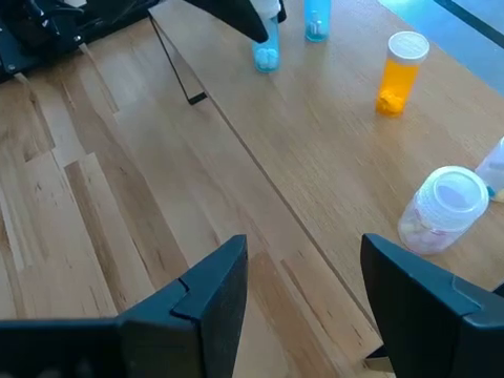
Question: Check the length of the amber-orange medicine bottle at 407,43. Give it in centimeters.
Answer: 6.4 cm

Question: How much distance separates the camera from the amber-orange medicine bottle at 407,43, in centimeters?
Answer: 22.3 cm

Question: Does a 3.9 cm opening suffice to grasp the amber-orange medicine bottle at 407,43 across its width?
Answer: yes

